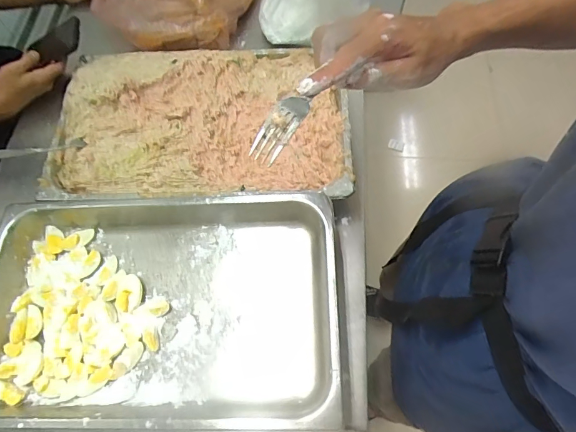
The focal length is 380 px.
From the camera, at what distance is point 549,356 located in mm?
267

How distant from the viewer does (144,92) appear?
71.7cm

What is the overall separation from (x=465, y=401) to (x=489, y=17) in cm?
37.6

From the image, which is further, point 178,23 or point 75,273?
point 178,23

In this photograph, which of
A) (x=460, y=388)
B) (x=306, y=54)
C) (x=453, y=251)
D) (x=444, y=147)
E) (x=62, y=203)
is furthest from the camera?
(x=444, y=147)

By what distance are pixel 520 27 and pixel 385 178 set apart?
1.522 metres

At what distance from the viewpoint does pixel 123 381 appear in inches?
21.55

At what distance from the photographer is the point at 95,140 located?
66.1 centimetres

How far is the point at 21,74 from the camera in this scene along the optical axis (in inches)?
30.35

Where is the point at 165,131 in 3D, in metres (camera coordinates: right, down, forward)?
(-0.221, -0.152, 0.684)

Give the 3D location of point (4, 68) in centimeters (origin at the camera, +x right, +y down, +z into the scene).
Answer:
(-56.4, -29.4, 75.7)

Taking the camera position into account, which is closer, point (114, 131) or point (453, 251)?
point (453, 251)

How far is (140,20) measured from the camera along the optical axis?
78.5 centimetres

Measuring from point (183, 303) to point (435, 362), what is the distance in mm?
375

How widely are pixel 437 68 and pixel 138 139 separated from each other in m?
0.513

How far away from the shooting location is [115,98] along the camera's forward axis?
689 mm

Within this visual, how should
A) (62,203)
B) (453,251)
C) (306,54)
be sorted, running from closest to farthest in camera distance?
(453,251) < (62,203) < (306,54)

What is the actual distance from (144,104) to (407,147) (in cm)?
144.7

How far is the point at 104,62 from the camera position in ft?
2.417

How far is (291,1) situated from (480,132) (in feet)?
4.363

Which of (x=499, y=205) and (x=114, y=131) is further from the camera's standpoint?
(x=114, y=131)

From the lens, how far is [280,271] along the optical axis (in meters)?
0.616

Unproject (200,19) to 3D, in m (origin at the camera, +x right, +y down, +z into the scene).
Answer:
(-0.177, -0.399, 0.773)
